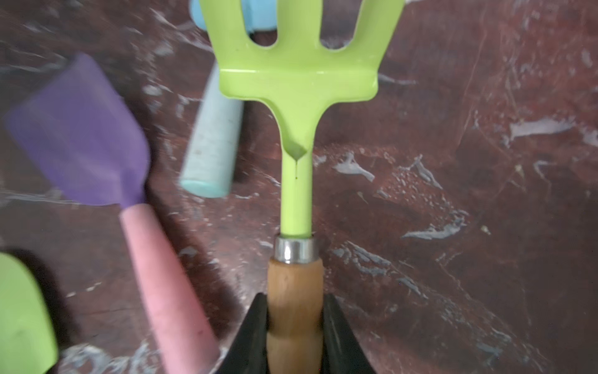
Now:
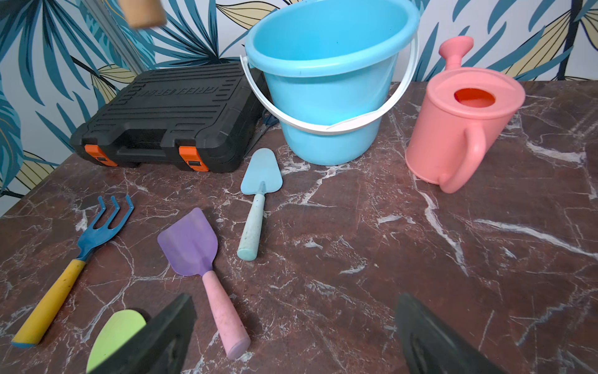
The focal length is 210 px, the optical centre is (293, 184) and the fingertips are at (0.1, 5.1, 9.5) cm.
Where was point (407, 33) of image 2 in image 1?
out of view
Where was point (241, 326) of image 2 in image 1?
[202, 331]
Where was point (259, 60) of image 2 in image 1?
out of view
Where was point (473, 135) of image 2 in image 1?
out of view
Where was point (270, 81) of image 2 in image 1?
out of view
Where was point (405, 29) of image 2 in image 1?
out of view
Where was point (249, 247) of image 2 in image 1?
[207, 177]
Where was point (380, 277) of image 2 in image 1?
[489, 255]
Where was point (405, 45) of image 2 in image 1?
out of view
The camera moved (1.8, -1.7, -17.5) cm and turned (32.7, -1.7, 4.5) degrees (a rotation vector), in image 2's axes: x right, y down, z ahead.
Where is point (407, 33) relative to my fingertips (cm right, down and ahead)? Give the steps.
Match in image 1: out of view, so can't triangulate
Estimated depth ≈ 21.8 cm
Right of the camera ≈ 11.9 cm
Down from the camera ≈ -14.6 cm
Offset = (right, down, depth) − fingertips = (11.9, -14.6, 21.8) − (0.1, 5.1, 9.5) = (11.8, -19.7, 12.3) cm
Would closing now pinch that exact spot? no
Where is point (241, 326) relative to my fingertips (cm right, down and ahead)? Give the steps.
Match in image 1: (202, 331)
Lens distortion: small
Without the rotation = (202, 331) rotated by (-32.7, 1.7, -4.5) degrees = (141, 708)
Shift in y = 708 − 326 = 382 px
Pixels from centre = 708 − 184 = 524 px
Depth = (focal length × move down − pixels from centre × move ahead) / shift = (210 × (-1.7) − 524 × (-17.5)) / 382 = (-357 − (-9170)) / 382 = 8813 / 382 = 23.1 cm
Right of the camera ≈ -5.7 cm
Down from the camera ≈ 14.6 cm
Offset = (right, down, depth) − fingertips = (-5.7, 14.6, 23.1) − (0.1, 5.1, 9.5) = (-5.8, 9.5, 13.6) cm
Would closing now pinch that exact spot? no
